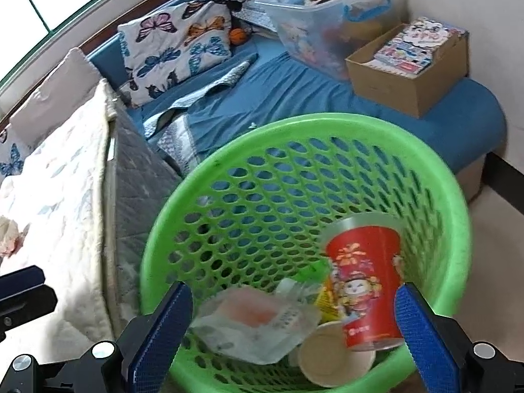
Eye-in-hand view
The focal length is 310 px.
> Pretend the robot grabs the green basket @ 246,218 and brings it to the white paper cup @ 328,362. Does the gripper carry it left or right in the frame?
Right.
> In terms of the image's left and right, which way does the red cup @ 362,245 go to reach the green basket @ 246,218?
Left.
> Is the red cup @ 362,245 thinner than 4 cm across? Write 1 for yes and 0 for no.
0
